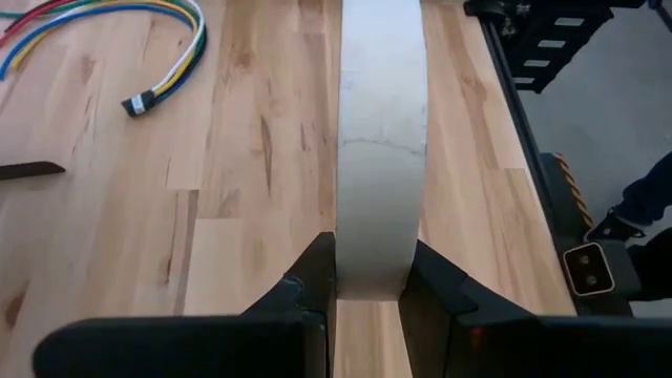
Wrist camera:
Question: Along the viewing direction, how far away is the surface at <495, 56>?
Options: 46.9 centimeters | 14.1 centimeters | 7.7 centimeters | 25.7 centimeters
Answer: 46.9 centimeters

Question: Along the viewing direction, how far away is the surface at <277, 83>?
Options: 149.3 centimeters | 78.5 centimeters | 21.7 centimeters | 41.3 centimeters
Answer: 41.3 centimeters

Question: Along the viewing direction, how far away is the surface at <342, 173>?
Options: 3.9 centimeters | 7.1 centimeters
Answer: 7.1 centimeters

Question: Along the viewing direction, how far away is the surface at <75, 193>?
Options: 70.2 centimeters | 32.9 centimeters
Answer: 32.9 centimeters

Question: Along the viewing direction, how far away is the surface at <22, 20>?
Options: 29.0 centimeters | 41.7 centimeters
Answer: 41.7 centimeters

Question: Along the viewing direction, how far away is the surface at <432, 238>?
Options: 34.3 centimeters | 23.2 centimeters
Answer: 34.3 centimeters

